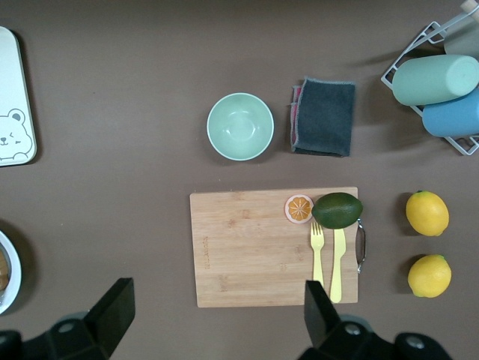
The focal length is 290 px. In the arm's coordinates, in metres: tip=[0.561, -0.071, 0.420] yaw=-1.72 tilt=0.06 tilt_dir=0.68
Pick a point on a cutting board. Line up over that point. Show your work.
Cutting board: pixel (253, 255)
Where the gripper would land: (243, 196)
Gap right in the picture ~ 0.017 m
Gap up in the picture ~ -0.120 m
Picture right, in the arm's axes = (cos(yaw), sin(yaw)) = (cos(-1.72), sin(-1.72)) = (-0.149, -0.989)
Picture up, in the arm's axes = (-sin(yaw), cos(yaw)) = (0.989, -0.149)
Move = gap right * picture right + gap up * picture up = 0.017 * (-0.149, -0.989) + (-0.120) * (0.989, -0.149) = (-0.121, 0.001) m
Goal = tip + move = (0.561, -0.071) + (-0.121, 0.001) = (0.440, -0.070) m
Distance to move = sqrt((-0.121)**2 + 0.001**2) = 0.121 m
Lined up to begin with (within 0.02 m)? 0.121 >= 0.02, so no
